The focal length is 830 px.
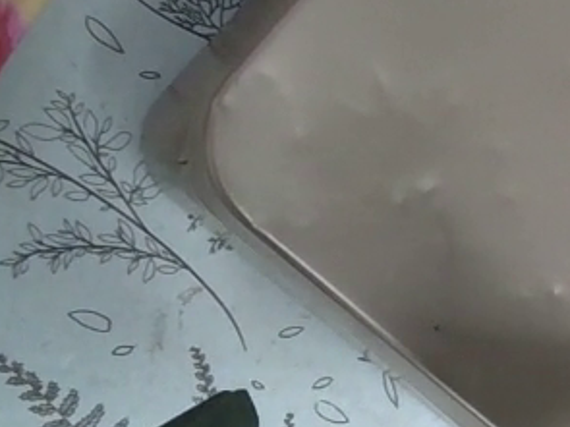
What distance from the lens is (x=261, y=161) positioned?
5.02 inches

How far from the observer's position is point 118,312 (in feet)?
0.631

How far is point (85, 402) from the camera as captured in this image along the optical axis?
0.631ft

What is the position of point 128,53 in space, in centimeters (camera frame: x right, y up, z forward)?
(-3.0, 3.2, 18.9)

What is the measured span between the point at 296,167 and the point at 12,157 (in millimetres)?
78

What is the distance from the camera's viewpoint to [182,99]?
0.632 feet

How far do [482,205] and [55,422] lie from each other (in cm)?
10.7

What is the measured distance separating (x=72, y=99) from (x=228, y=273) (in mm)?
48

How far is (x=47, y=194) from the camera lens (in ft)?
0.614

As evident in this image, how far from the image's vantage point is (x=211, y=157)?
4.94 inches

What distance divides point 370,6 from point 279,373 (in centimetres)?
10.1

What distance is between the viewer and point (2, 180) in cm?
18.5

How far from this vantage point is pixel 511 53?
0.137 m

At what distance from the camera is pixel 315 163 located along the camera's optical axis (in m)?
0.130

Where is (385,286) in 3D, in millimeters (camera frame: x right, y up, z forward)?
(16, -12, 133)

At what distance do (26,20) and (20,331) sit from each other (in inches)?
2.44

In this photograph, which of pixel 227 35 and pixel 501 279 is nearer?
pixel 501 279

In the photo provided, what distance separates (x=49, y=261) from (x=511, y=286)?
3.86 inches

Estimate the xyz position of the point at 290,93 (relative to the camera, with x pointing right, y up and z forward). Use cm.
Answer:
(0.2, 1.7, 12.8)

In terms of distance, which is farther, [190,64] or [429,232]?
[190,64]

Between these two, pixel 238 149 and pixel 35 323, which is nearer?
pixel 238 149
